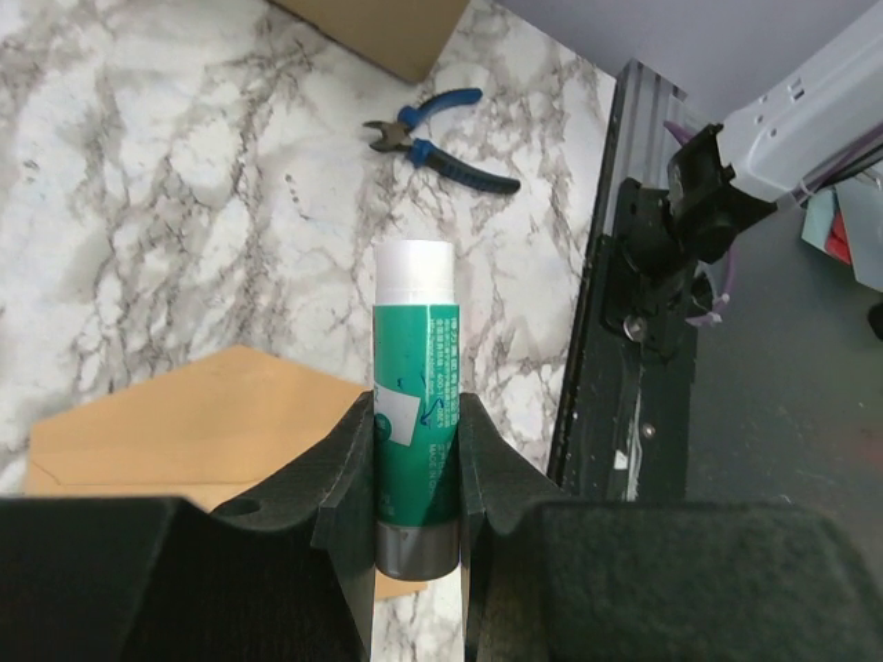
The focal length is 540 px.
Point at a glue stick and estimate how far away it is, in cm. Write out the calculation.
Location: (415, 306)
Edge pixels: (416, 240), (416, 579)
Size in pixels = 579 - 240 = 339 px
Real size: about 7.3 cm
Depth = focal length * real size / size in pixels = 540 * 7.3 / 339 = 11.6 cm
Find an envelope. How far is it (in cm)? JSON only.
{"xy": [203, 430], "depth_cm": 33.4}
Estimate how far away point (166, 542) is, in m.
0.039
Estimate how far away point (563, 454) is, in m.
0.439
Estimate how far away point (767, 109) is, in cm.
37.9
